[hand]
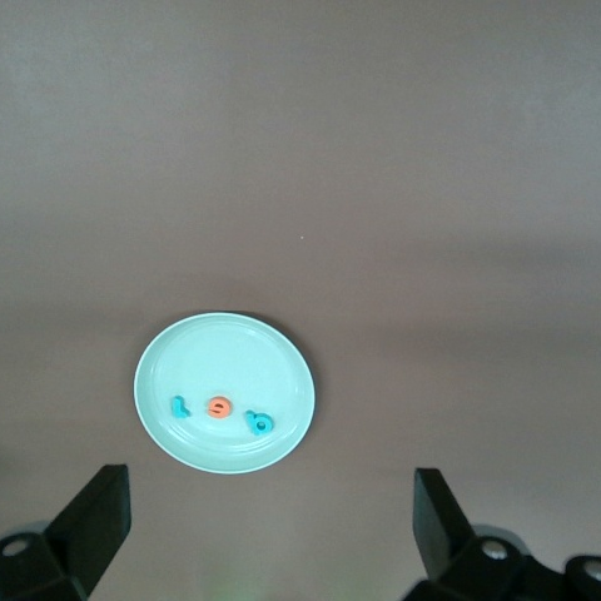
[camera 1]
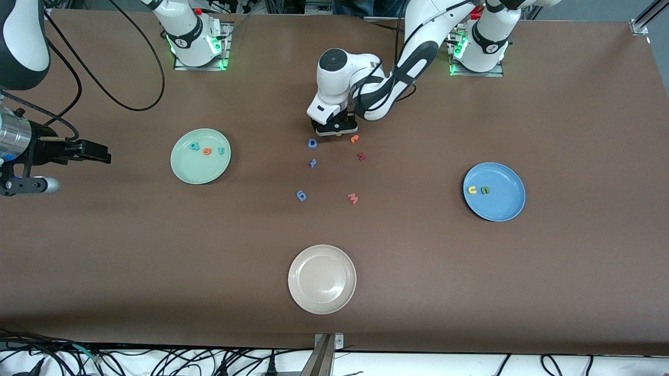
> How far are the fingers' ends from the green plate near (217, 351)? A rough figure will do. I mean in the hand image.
38cm
